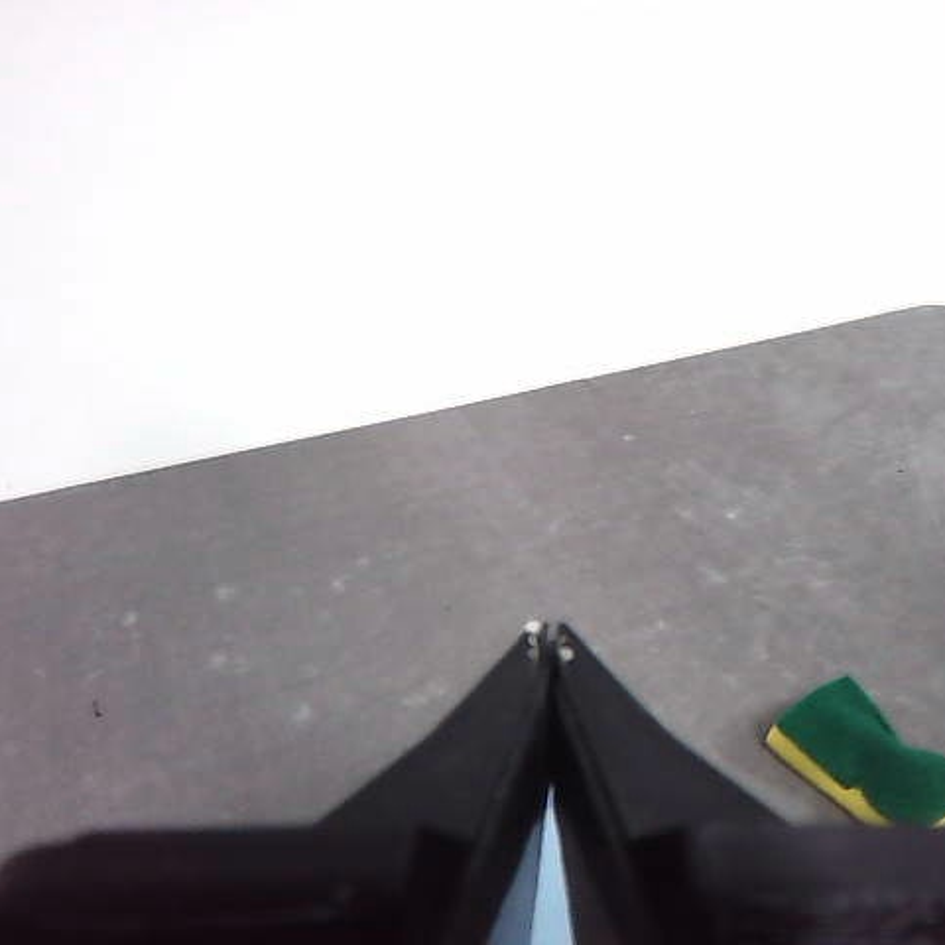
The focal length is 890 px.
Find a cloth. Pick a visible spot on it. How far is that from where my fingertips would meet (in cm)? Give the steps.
Where the fingertips would meet: pixel (548, 654), depth ≈ 13.3 cm
Cloth: pixel (879, 753), depth ≈ 50.6 cm
Ahead = object depth − fingertip depth = 50.6 − 13.3 = 37.3 cm
Right of the fingertips ≈ 18.6 cm
Down from the fingertips ≈ 13.0 cm
Distance = √(ahead² + right² + down²) = √(37.3² + 18.6² + 13.0²) = 43.7 cm
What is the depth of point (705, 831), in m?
0.057
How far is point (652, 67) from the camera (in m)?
0.821
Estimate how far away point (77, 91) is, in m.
0.632
